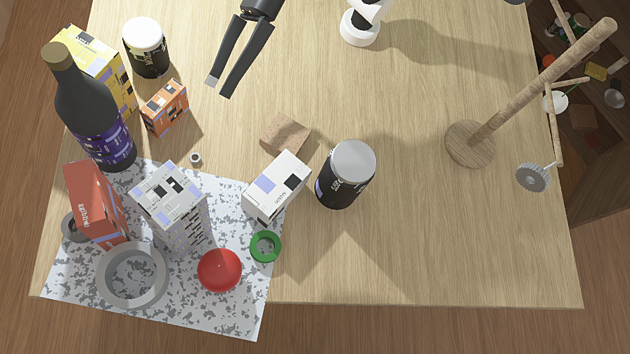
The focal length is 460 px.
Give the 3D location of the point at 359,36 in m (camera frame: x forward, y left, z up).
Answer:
(0.958, -0.093, 0.293)

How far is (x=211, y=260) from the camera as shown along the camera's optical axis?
719 mm

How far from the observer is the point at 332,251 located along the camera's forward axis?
823 millimetres

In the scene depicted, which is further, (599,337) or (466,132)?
(599,337)

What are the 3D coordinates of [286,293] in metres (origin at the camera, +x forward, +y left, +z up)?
(0.784, 0.048, -0.198)

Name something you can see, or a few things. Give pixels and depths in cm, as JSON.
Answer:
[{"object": "jar", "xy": [345, 173], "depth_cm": 71.6}, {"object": "bottle", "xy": [89, 112], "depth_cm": 62.4}]

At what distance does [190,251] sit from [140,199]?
0.21 metres

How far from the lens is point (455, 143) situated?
92.9cm

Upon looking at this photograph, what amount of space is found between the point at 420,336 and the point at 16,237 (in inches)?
57.71

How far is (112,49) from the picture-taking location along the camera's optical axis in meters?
0.70

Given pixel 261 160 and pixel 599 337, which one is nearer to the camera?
pixel 261 160

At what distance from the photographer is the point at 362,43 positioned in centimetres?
97.7

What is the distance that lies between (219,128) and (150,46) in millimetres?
183

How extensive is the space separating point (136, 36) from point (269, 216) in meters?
0.39

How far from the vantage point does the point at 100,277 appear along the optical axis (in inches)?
27.47

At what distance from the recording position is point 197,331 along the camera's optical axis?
1573 mm

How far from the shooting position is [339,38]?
98.8 centimetres

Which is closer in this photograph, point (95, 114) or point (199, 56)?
point (95, 114)
